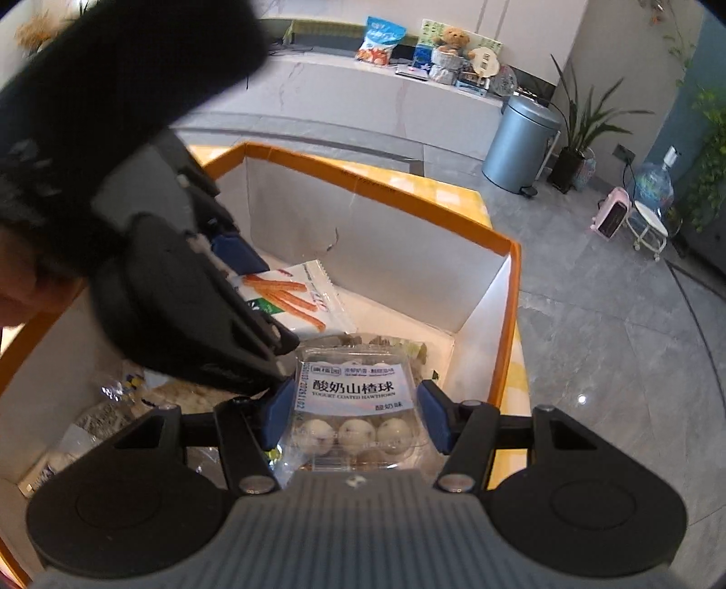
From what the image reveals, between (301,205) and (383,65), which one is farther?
(383,65)

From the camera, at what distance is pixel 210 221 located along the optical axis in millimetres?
179

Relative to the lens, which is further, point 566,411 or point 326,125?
point 326,125

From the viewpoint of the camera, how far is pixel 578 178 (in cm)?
146.7

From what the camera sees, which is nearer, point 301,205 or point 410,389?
point 410,389

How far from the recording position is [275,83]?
4.213 ft

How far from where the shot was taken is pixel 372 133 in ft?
4.715

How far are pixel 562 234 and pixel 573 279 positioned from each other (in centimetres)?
26.9

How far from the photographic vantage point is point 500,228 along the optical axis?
114.2cm

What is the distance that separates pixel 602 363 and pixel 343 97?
1465 mm

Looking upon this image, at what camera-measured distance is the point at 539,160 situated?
3.953 feet

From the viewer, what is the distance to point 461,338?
0.878ft

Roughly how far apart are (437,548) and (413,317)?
257 millimetres

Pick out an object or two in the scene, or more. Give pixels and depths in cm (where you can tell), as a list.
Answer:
- teddy bear [448,41]: 116.8 cm
- pink heater [612,217]: 118.8 cm
- box [507,317]
- dark sleeve [113,68]

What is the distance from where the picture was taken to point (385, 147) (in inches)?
53.70

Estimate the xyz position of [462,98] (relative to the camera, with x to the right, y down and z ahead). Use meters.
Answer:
(0.456, -0.908, 1.241)

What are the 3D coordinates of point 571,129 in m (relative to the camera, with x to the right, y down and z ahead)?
(1.063, -0.882, 1.279)

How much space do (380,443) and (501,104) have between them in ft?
5.311
